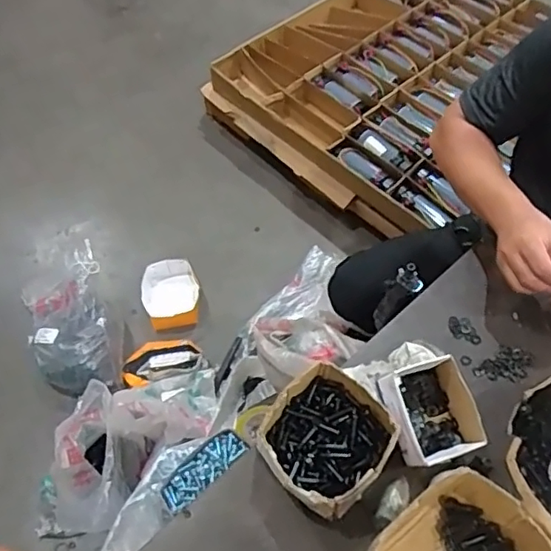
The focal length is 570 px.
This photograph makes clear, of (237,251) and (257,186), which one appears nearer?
(237,251)

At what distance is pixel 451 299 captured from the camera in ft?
2.855

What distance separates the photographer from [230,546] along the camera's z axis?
2.208 feet

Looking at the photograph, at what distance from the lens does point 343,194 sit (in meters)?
1.705

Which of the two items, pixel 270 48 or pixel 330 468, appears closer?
pixel 330 468

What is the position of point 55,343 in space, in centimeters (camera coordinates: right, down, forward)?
(-53.9, 16.6, 137.6)

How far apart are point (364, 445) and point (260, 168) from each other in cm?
131.8

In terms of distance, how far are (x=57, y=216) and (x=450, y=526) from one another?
1.461m

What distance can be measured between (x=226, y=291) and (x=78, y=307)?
425mm

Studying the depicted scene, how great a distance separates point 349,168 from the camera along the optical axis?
1.648 meters

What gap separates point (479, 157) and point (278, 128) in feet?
3.267

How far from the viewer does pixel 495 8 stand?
2098mm

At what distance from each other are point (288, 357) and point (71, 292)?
64.6 centimetres

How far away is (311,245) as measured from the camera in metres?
1.661

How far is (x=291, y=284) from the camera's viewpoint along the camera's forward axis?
1572 millimetres

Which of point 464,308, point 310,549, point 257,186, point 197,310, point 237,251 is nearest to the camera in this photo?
point 310,549

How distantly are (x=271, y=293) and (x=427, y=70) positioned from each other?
3.025 feet

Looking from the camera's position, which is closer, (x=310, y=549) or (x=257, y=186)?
(x=310, y=549)

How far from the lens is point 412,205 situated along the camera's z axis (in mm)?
1568

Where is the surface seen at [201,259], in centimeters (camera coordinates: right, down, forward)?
(-22.4, -4.9, 171.6)

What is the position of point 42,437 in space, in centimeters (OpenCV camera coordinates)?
(-72.7, 50.5, 175.5)

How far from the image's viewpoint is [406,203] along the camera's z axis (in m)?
1.555

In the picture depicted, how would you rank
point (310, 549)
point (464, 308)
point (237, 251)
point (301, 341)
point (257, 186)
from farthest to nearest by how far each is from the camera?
point (257, 186) → point (237, 251) → point (301, 341) → point (464, 308) → point (310, 549)
